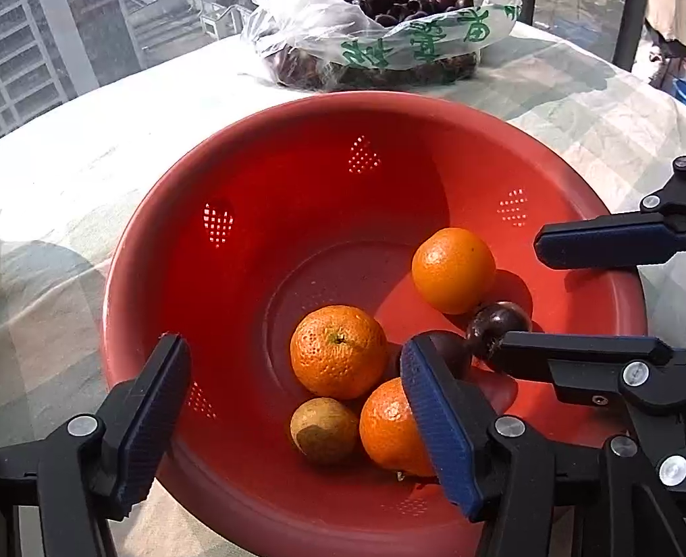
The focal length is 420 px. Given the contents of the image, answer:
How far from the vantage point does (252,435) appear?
0.138 m

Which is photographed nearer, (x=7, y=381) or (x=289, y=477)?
(x=289, y=477)

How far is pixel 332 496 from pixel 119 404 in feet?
0.232

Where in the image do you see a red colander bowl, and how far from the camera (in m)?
(571, 203), 0.153 m

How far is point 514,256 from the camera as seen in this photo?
0.603 feet

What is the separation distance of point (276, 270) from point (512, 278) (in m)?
0.111

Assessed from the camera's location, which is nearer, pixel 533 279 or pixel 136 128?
pixel 533 279

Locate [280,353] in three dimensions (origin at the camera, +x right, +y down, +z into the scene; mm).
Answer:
(-26, 32, 175)

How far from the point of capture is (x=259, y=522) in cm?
9.1

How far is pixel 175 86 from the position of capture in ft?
1.092

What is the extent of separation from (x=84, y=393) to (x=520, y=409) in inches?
7.38

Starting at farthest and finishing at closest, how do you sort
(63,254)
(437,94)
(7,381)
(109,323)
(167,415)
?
1. (437,94)
2. (63,254)
3. (7,381)
4. (109,323)
5. (167,415)

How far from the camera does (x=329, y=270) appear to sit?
0.199 meters

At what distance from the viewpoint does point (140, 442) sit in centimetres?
7.5

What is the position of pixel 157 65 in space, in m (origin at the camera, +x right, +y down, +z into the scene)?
(-0.196, -0.228, 0.373)

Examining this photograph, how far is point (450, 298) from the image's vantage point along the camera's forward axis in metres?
0.168

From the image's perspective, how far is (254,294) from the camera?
18.6 cm

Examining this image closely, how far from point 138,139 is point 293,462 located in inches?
10.42

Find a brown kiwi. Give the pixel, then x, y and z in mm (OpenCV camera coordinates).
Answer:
(325, 429), at (-5, 51, 135)
